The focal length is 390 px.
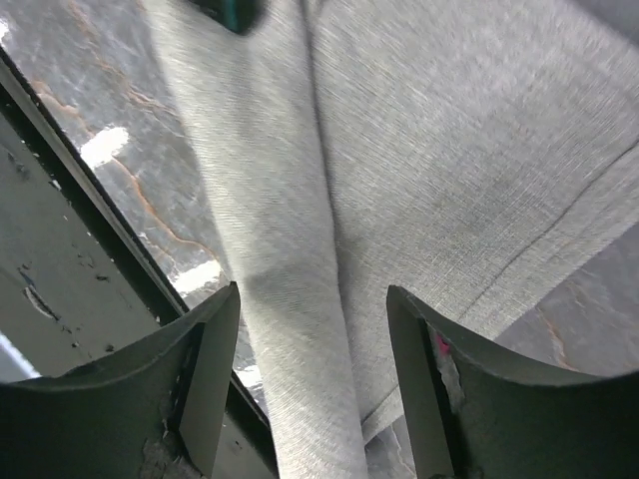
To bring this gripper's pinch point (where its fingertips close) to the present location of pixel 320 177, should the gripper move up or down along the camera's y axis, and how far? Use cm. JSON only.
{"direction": "up", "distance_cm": 4.7}

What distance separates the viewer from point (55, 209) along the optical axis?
0.21 meters

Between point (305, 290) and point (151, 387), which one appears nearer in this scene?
point (151, 387)

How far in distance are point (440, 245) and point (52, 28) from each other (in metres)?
0.20

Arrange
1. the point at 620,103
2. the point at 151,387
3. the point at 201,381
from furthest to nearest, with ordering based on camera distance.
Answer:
1. the point at 620,103
2. the point at 201,381
3. the point at 151,387

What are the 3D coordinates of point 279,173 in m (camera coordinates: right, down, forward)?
(-0.016, -0.027, 0.157)

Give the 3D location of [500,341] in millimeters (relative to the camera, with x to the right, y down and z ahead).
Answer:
(87, 48, 185)

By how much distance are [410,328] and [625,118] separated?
11.2cm

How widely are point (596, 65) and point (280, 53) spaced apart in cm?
11.2

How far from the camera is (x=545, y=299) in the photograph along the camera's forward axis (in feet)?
0.56

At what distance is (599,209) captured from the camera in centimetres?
15.3

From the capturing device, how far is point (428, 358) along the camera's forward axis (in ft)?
0.32

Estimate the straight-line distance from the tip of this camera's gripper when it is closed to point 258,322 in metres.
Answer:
0.04

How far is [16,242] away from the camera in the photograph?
222 millimetres

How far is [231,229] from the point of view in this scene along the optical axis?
0.16 m

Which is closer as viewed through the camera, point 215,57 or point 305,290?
point 215,57

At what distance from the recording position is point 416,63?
146 mm

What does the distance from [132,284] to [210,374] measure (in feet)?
0.44

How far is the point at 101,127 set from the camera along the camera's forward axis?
0.18 m

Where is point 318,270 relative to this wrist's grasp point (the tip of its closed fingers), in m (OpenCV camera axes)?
(0.002, -0.007, 0.023)

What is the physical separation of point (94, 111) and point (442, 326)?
18.0 centimetres

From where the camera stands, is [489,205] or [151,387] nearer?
[151,387]

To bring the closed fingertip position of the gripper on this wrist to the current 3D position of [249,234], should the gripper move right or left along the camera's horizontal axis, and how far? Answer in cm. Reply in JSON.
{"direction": "left", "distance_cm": 2.7}

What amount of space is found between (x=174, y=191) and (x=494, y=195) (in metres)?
0.15

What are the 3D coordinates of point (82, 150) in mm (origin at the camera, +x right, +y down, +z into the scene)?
(-117, -45, 192)

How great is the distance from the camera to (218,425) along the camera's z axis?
0.391ft

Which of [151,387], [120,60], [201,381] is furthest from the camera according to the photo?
[120,60]
